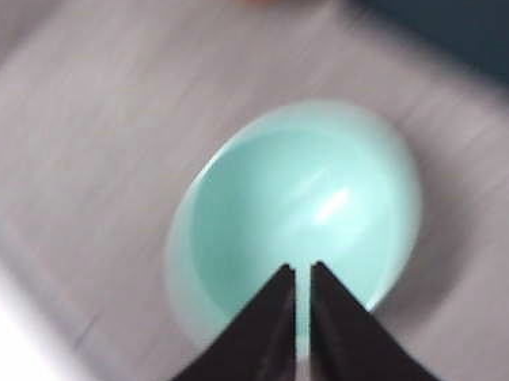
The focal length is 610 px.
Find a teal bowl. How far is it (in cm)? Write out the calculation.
Location: (296, 221)
Edges: (173, 306), (409, 152)
Size in the image = √((409 − 173)² + (306 − 152)²) = 282 px
Physical size ≈ 16.6 cm
Distance = focal length × physical size ÷ size in the image = 610 × 16.6 ÷ 282 = 35.9 cm
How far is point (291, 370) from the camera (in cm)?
10.7
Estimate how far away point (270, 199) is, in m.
0.349
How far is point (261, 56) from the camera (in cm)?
42.1
